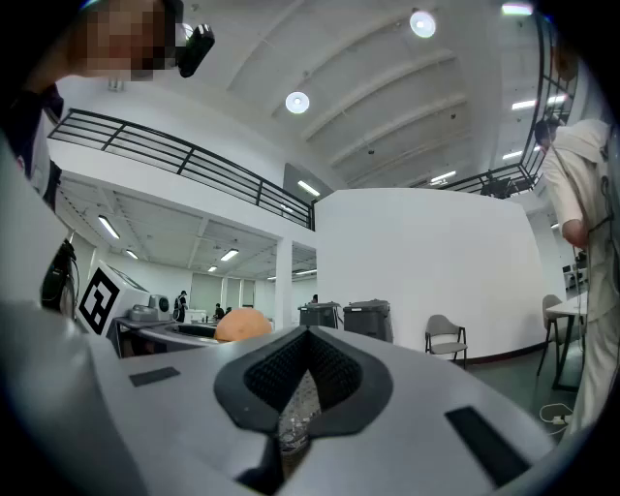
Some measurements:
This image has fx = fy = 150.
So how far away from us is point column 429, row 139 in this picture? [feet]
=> About 12 feet
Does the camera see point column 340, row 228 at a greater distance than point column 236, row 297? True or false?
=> False
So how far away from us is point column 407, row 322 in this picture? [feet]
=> About 6 feet
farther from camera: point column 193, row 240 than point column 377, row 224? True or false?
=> True
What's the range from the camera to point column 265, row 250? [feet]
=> About 13 feet
